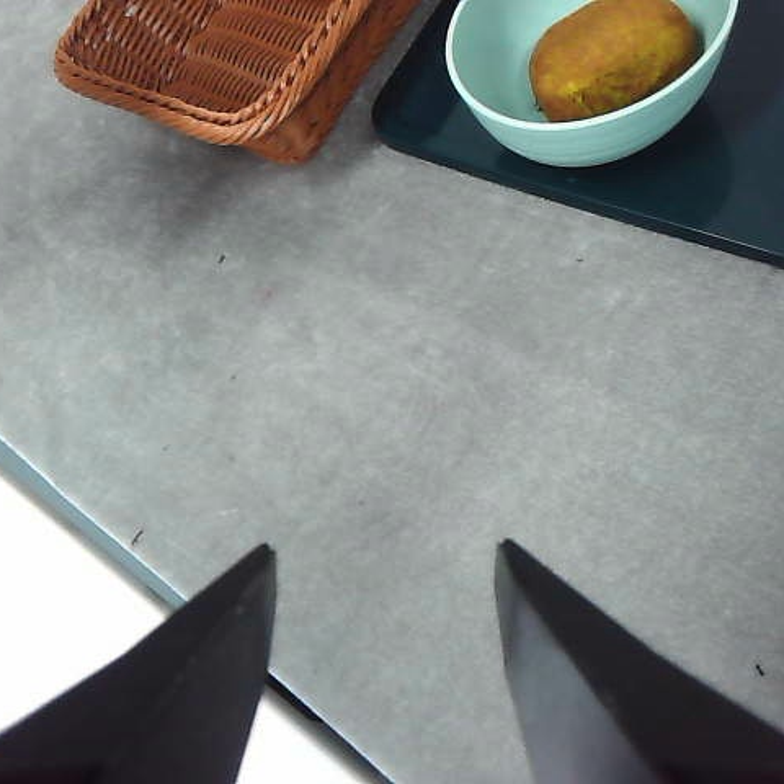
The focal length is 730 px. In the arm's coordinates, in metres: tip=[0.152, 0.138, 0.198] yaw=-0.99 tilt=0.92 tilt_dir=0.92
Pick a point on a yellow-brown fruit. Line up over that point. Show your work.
Yellow-brown fruit: pixel (614, 54)
Spot straight below the gripper: (574, 680)
Error right in the picture ≈ 0.052 m
Error up in the picture ≈ 0.238 m
Picture right, in the arm's axes = (cos(yaw), sin(yaw)) = (cos(-0.99), sin(-0.99)) = (0.549, -0.836)
Picture up, in the arm's axes = (-sin(yaw), cos(yaw)) = (0.836, 0.549)
Move = error right × picture right + error up × picture up = 0.052 × (0.549, -0.836) + 0.238 × (0.836, 0.549) = (0.228, 0.087) m
Target = tip + move = (0.152, 0.138) + (0.228, 0.087) = (0.380, 0.225) m
Distance to move = √(0.228² + 0.087²) = 0.244 m
Lined up to begin with (within 0.02 m)? 0.244 ≥ 0.02, so no
